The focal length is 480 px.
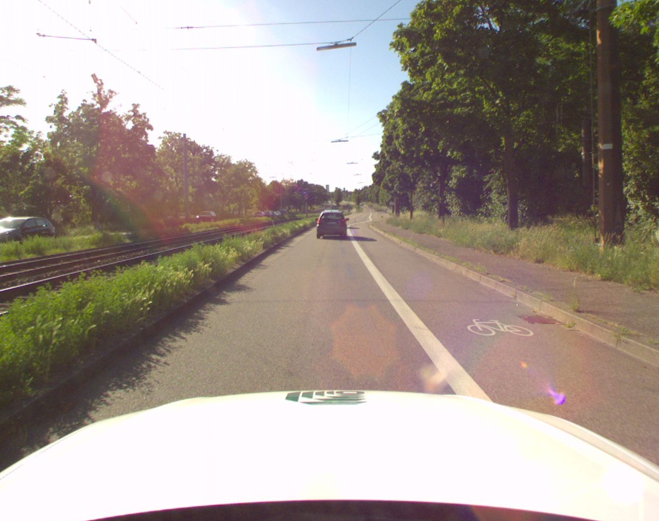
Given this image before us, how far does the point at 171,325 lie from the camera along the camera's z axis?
21.4ft

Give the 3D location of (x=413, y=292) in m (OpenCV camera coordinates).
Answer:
(1.54, 0.55, 9.04)

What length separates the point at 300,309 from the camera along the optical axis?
755 centimetres

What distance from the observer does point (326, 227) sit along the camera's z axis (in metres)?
25.5

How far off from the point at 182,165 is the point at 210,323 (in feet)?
221

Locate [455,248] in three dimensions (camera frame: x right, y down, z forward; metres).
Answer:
(4.42, -0.45, 17.13)

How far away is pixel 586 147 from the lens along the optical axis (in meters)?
11.6

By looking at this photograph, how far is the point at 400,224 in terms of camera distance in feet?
128

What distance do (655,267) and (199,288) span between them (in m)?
7.92

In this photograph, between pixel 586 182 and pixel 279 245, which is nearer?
pixel 586 182

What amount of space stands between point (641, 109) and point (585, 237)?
6.96 m

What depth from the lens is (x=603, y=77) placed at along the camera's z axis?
35.3 feet

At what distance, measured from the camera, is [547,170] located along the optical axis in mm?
24319

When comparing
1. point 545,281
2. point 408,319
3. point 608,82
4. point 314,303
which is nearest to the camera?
point 408,319

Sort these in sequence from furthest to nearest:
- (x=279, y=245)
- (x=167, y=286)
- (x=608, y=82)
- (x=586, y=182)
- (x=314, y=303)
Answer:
(x=279, y=245)
(x=586, y=182)
(x=608, y=82)
(x=314, y=303)
(x=167, y=286)

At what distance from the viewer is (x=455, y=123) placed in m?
13.9

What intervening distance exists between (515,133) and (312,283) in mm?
10429

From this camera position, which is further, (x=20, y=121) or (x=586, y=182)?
(x=20, y=121)

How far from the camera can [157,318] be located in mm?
6337

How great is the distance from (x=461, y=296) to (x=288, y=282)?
3.63 metres

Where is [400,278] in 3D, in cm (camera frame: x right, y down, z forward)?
(155, 37, 1084)

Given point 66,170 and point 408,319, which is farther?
point 66,170

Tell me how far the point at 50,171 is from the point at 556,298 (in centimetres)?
3025
